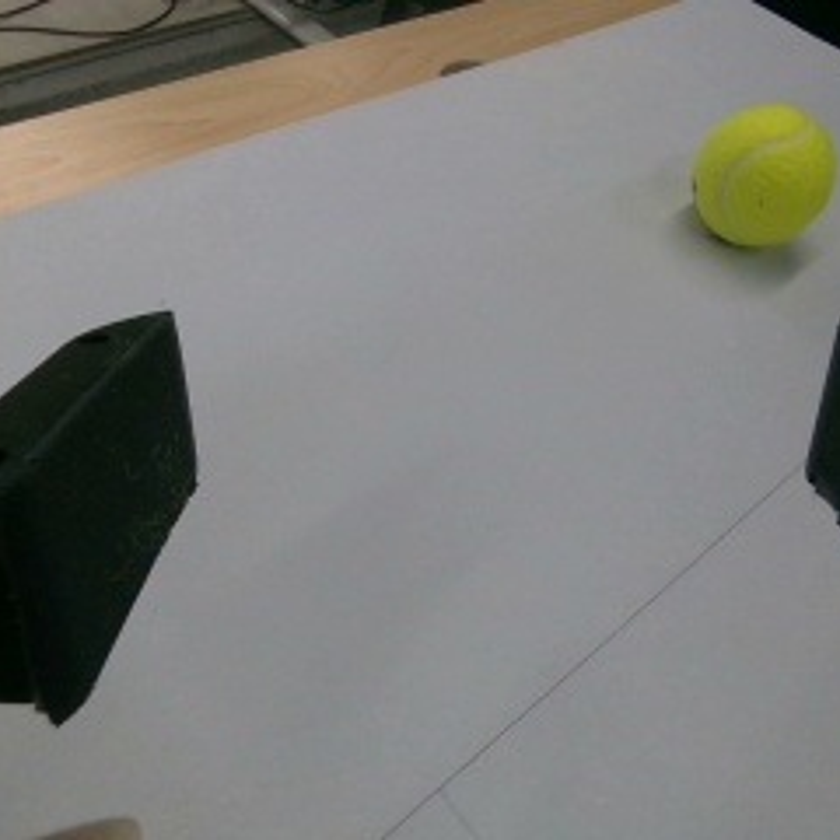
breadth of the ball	6 centimetres
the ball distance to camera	35 centimetres
